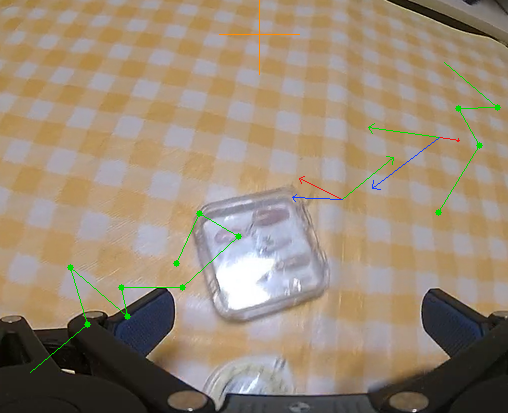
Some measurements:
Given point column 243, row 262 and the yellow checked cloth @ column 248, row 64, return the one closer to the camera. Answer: point column 243, row 262
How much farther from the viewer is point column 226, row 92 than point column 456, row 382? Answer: 23.4 cm
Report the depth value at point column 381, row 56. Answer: 35.6 cm
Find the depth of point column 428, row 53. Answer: 38.0 cm
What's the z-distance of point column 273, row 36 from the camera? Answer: 33.8 cm
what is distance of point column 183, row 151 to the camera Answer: 26.2 cm
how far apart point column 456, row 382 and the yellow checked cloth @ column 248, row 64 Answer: 30.4 cm
